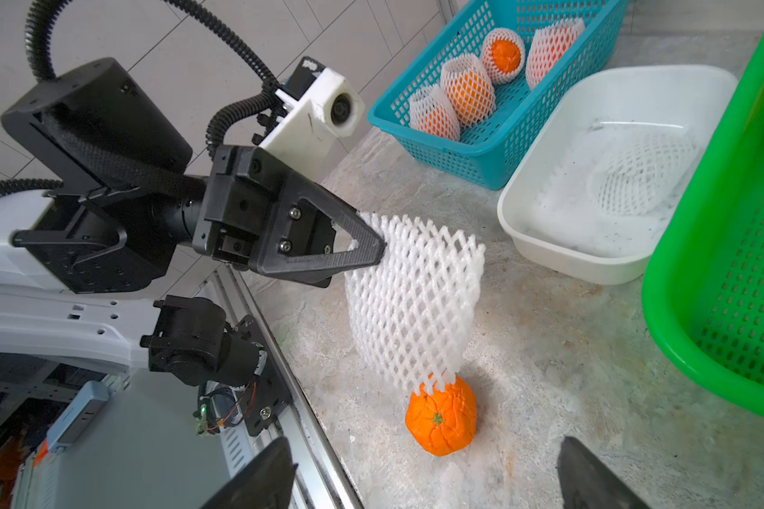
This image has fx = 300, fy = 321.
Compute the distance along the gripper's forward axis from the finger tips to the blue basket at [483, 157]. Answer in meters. Around 0.329m.
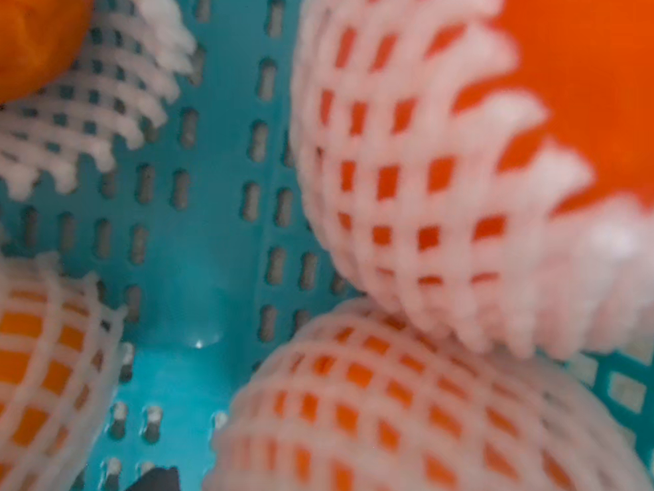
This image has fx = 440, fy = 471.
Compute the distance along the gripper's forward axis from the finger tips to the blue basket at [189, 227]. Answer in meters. Around 0.043m.
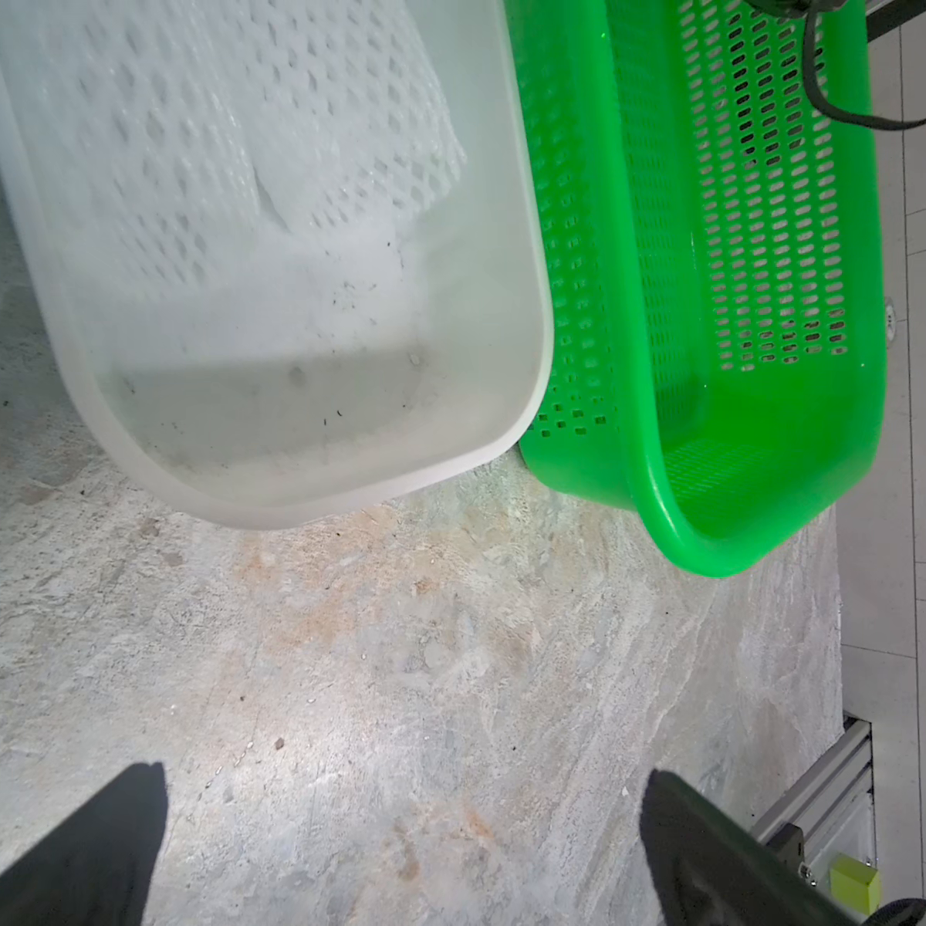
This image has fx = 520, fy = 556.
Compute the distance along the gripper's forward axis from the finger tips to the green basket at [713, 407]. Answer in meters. Around 0.295m.
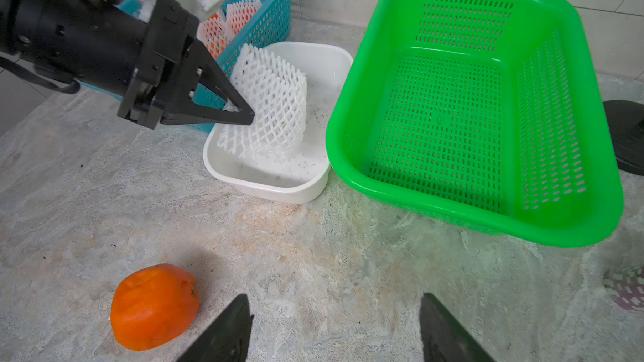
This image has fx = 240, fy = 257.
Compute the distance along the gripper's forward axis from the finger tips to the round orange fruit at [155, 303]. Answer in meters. Around 0.083m.
